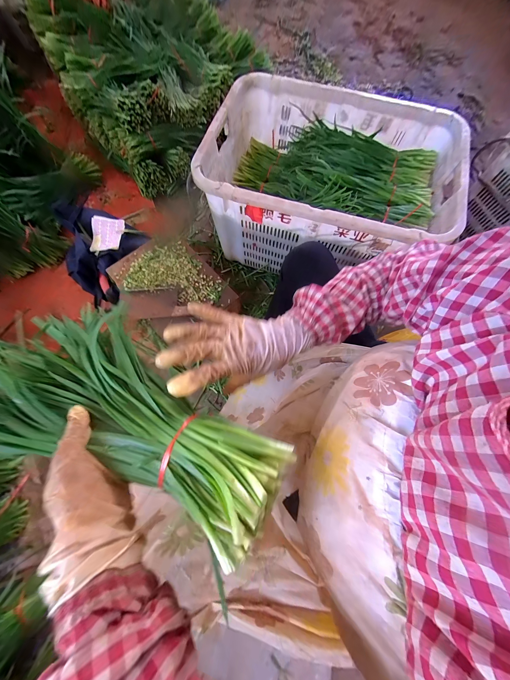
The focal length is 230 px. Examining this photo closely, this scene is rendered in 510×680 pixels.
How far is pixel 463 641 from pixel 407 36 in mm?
2123

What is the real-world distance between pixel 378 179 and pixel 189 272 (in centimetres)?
62.9

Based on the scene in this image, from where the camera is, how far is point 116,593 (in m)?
0.167

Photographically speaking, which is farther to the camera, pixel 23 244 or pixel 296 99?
pixel 23 244

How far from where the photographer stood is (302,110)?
0.662m

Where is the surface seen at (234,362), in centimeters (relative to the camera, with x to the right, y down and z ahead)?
(-2.4, 2.6, 27.0)

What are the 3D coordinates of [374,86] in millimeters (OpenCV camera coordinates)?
(579, -1233, 1113)

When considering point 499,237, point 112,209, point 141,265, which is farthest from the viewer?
point 112,209

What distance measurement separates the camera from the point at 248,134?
76.3 cm

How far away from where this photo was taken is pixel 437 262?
9.21 inches

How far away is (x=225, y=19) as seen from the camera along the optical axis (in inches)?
52.24

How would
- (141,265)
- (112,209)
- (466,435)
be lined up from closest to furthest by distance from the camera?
1. (466,435)
2. (141,265)
3. (112,209)

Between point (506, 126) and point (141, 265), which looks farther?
point (506, 126)

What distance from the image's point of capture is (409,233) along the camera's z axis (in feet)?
1.716

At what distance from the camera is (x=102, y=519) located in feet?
0.641

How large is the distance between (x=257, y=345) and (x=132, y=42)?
58.78 inches

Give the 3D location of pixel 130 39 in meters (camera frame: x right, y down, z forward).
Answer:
(-0.512, -1.229, 0.938)

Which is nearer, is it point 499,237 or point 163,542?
point 499,237

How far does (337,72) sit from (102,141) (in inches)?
43.88

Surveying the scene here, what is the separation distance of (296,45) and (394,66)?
495mm

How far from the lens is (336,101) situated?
650mm

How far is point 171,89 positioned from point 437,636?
1338 millimetres

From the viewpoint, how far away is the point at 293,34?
115.0 cm
